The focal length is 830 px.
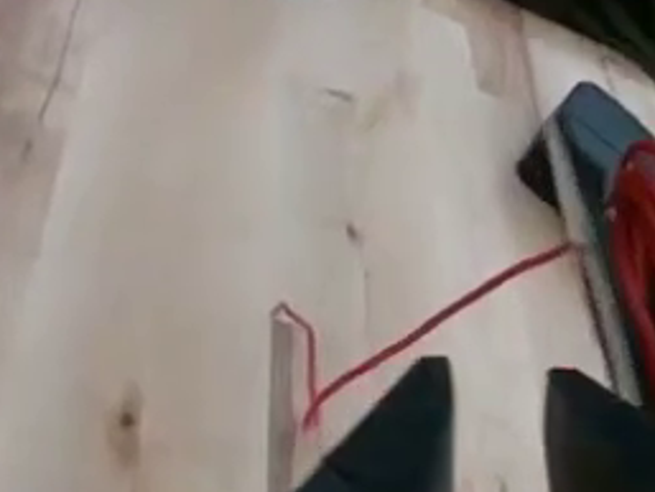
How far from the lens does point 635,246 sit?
0.373ft

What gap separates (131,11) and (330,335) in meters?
0.190

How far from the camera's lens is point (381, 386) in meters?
0.341

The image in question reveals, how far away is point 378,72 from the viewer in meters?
0.473

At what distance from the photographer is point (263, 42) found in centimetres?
44.2

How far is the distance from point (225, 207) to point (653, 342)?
10.71 inches

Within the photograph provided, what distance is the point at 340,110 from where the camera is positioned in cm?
43.7

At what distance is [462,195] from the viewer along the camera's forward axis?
0.439 meters

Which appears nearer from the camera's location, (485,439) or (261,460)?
(261,460)

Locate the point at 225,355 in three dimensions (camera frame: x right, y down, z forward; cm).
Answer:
(-3.7, 4.2, 31.9)

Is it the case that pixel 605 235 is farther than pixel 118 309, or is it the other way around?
pixel 118 309

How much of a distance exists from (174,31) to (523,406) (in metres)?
0.247

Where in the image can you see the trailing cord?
(434, 325)

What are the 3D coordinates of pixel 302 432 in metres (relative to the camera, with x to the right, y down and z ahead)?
(-0.009, 0.070, 0.313)

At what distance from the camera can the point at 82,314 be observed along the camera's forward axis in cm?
30.5

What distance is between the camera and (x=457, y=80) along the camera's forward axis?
0.504 m

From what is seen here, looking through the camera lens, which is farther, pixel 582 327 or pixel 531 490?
pixel 582 327
